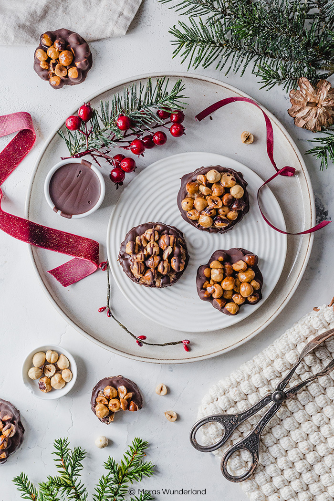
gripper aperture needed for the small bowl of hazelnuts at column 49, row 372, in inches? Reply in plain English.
The real width of the small bowl of hazelnuts at column 49, row 372 is roughly 2.0 in.
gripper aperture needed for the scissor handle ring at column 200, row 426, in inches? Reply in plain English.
The real width of the scissor handle ring at column 200, row 426 is roughly 1.3 in.
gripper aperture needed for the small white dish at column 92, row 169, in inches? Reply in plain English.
The real width of the small white dish at column 92, row 169 is roughly 2.1 in.
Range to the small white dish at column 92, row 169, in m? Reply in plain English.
The estimated depth of the small white dish at column 92, row 169 from the camera is 0.519 m.
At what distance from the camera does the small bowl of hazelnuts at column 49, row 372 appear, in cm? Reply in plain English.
In this image, the depth of the small bowl of hazelnuts at column 49, row 372 is roughly 54.9 cm.
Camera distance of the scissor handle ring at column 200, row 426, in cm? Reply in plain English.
The distance between the lens and the scissor handle ring at column 200, row 426 is 52.2 cm.
